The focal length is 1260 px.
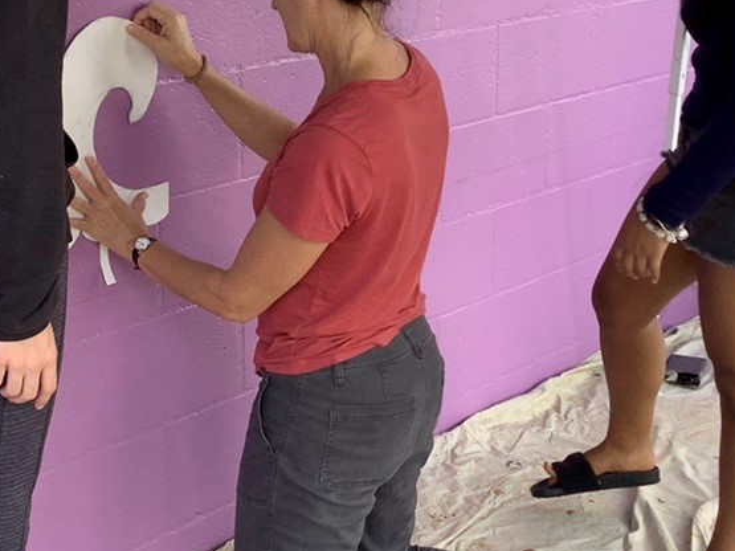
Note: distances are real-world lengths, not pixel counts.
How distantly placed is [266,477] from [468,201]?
3.75 feet

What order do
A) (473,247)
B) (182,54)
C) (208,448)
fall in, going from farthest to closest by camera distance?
(473,247) → (208,448) → (182,54)

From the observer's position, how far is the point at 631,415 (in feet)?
8.96

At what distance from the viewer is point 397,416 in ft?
6.43

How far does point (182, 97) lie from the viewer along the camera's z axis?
2190mm

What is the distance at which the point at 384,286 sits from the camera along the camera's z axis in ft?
6.24

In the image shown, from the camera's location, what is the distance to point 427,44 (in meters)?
2.69

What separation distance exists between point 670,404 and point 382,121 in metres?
1.77

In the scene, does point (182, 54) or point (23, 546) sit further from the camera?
point (182, 54)

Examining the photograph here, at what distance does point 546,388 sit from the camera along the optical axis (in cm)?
329

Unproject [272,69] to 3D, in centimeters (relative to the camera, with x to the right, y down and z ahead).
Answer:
(-18, -39, 236)

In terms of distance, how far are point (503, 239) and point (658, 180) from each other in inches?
35.2

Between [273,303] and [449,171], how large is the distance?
1.03 m

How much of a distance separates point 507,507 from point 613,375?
1.20ft

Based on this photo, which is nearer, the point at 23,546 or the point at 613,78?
the point at 23,546

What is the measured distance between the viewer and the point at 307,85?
247cm

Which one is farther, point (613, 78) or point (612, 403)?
point (613, 78)

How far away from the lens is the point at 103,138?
2.09 meters

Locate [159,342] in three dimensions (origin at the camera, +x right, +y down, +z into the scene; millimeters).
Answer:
(-381, 122, 2289)

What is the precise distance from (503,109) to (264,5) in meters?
0.83

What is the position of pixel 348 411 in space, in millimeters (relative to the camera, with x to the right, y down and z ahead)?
(-30, 203, 1921)

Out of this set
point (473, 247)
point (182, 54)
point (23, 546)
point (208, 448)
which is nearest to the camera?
point (23, 546)

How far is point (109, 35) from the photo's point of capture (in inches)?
79.8
